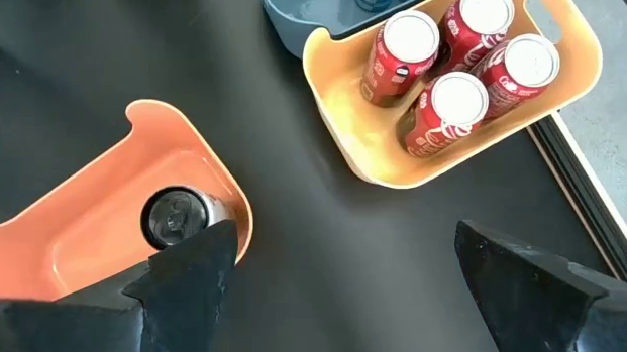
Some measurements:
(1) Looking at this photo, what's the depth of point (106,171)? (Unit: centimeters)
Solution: Approximately 35.4 centimeters.
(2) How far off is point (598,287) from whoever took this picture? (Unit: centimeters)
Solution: The depth is 6.2 centimeters.
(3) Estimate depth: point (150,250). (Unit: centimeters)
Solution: Around 40.1 centimeters.
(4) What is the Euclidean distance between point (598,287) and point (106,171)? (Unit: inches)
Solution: Around 16.0 inches, point to point.
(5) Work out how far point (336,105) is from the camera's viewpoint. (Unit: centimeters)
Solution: The camera is 43.4 centimeters from point (336,105).
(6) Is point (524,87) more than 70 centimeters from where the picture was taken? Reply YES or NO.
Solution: NO.
